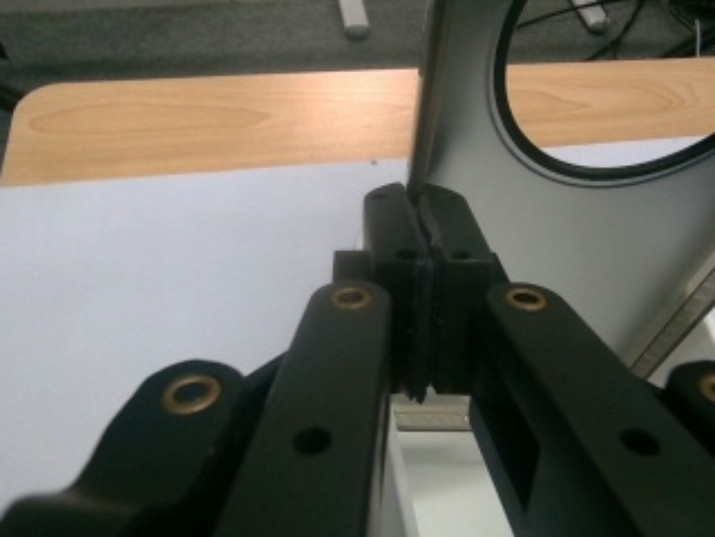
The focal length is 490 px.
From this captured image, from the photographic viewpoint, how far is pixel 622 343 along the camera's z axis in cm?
16.8

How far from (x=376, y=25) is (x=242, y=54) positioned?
1.282ft

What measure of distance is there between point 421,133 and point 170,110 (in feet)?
0.799

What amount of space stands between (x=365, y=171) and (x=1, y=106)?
1112 mm

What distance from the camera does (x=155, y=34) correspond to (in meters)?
1.249

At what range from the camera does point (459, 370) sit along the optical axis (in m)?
0.088

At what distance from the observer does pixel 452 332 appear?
0.284 feet

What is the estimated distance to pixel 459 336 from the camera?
3.41 inches

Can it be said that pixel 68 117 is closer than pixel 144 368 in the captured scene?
No

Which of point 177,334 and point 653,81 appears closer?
point 177,334

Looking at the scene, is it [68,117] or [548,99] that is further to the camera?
[548,99]

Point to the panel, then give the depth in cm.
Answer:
(622, 249), 14.2 cm

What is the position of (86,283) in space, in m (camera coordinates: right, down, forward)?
(-0.122, 0.007, 0.222)

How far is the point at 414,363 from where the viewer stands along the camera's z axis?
0.090 metres

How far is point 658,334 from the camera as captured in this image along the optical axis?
0.161 m

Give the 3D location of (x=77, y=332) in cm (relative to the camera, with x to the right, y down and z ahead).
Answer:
(-11.9, 2.7, 21.0)

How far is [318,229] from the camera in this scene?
247 millimetres

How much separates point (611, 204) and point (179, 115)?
0.260m
